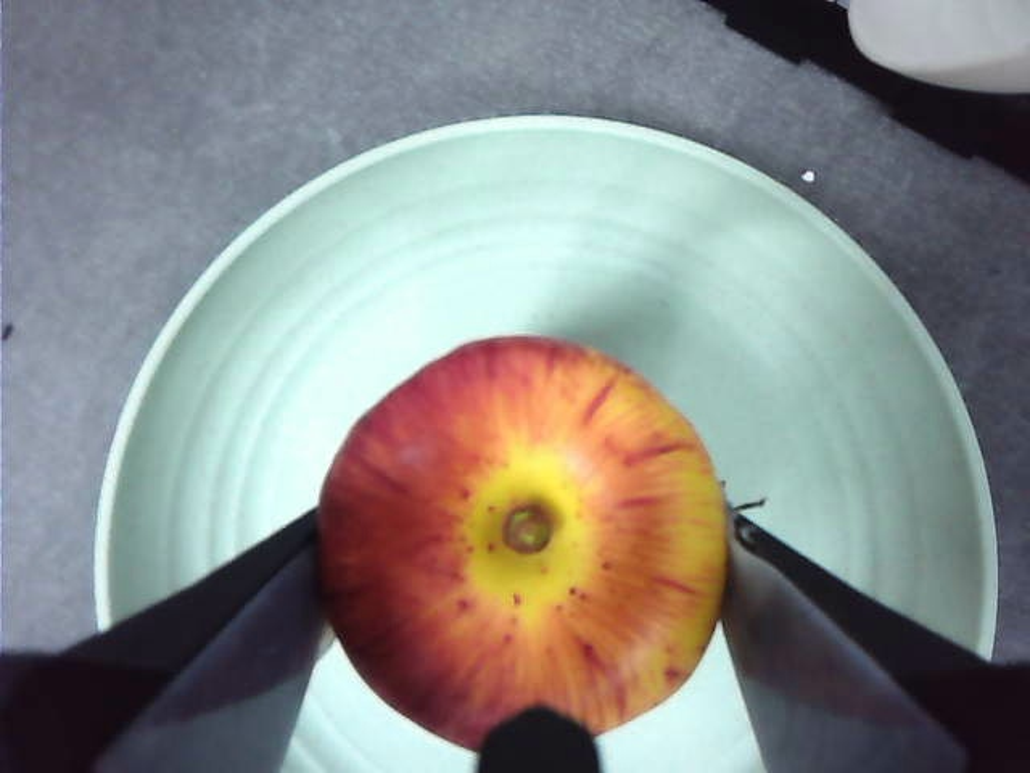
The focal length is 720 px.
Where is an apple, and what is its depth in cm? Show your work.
Pixel: (523, 511)
Endpoints: (320, 564), (723, 512)
Size in pixels = √((723 - 320)² + (564 - 512)²) = 406 px
Physical size ≈ 6.3 cm
Distance from the camera = focal length × physical size / size in pixels = 720 × 6.3 / 406 = 11.2 cm
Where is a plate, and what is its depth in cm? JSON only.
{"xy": [623, 240], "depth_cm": 18.7}
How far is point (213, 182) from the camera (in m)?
0.204
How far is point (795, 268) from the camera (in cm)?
17.5
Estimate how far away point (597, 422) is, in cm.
10.9
